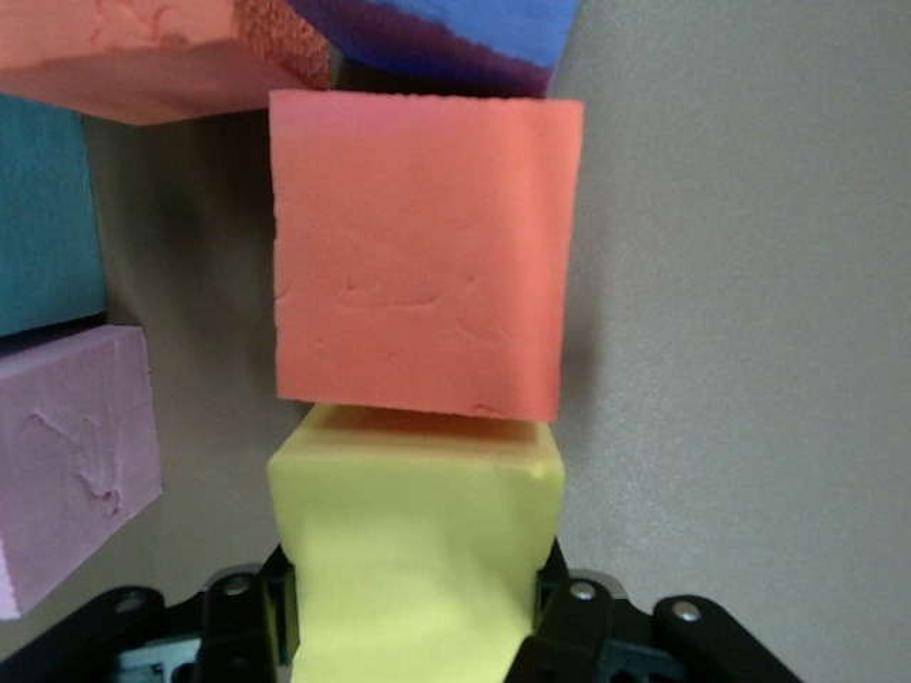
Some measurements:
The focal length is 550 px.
nearer to lens (the yellow block seen at (419, 518) / the purple block seen at (80, 466)): The yellow block.
distance camera to the orange block seen at (424, 207): 10cm.
the orange block seen at (424, 207) physical width: 6cm.
direct distance the yellow block seen at (419, 518)–the purple block seen at (80, 466): 10cm.
